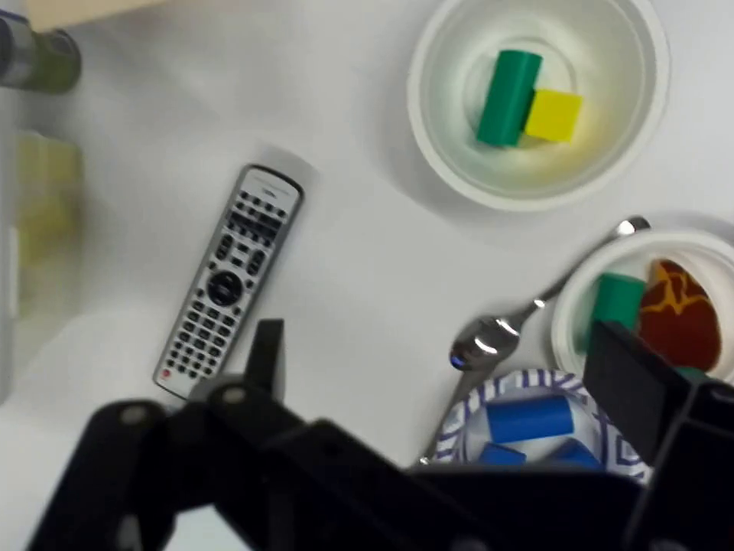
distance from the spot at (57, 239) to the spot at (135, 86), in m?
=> Looks like 0.141 m.
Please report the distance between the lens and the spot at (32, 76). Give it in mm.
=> It's about 384 mm away.
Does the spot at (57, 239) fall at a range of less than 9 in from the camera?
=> Nope.
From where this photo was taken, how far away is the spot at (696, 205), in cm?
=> Roughly 42.4 cm.
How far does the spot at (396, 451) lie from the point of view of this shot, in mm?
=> The camera is 483 mm from the spot at (396, 451).
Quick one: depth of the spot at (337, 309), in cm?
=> It's about 45.9 cm away.
